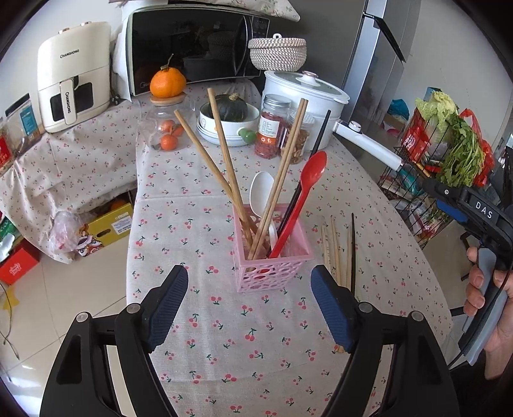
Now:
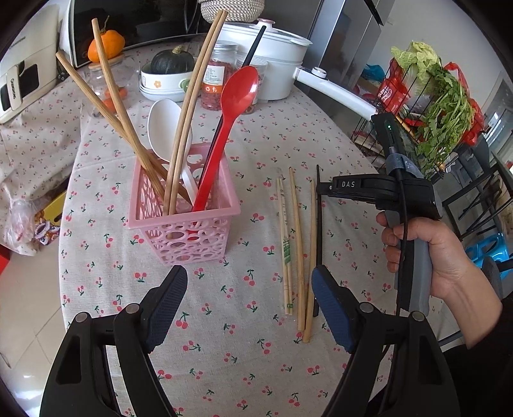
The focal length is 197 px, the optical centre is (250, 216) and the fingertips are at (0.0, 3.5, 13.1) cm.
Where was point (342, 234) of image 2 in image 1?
[370, 271]
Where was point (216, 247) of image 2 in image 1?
[284, 280]
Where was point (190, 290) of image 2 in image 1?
[258, 311]
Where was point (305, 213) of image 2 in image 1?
[343, 254]
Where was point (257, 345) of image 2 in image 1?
[306, 354]
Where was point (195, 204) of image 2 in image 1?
[274, 248]
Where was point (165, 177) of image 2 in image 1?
[253, 227]
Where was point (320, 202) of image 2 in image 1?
[354, 245]
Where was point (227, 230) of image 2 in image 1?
[298, 268]
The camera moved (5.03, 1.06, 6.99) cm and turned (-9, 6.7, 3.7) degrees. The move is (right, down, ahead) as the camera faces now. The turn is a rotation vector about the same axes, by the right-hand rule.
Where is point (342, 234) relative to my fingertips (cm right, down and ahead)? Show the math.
Same point in image 1: (370, 271)
Lens distortion: too large to triangulate
Depth by eye ~ 26.4 cm
Right of the camera ~ 13.3 cm
Down from the camera ~ 2.6 cm
From the fingertips = (right, down, depth) - fingertips = (13.3, 2.6, 26.4) - (0.0, 3.5, 13.1) = (13.3, -0.9, 13.3) cm
Is that point where the fingertips would close? no
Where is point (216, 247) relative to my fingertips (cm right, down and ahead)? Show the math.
Same point in image 1: (284, 280)
Lens distortion: small
With the camera's turn undone = (284, 280) rotated by (9, -6.7, -3.7) degrees = (263, 245)
Shift in x = 263 - 216 = 47 px
Pixels from centre = 263 - 250 = 13 px
Depth = (focal length * move right - pixels from centre * move ahead) / shift = (197 * 5.03 - 13 * 6.99) / 47 = (990.91 - 90.87) / 47 = 900.04 / 47 = 19.1 cm
Right of the camera = (x - centre x) * depth / focal length = (216 - 250) * 19.1 / 197 = -3.3 cm
Down from the camera = (y - centre y) * depth / focal length = (247 - 216) * 19.1 / 197 = 3.0 cm
From the fingertips = (right, down, depth) - fingertips = (-3.3, 3.0, 19.1) - (0.0, 3.5, 13.1) = (-3.3, -0.5, 6.0) cm
Is that point where the fingertips would close? no
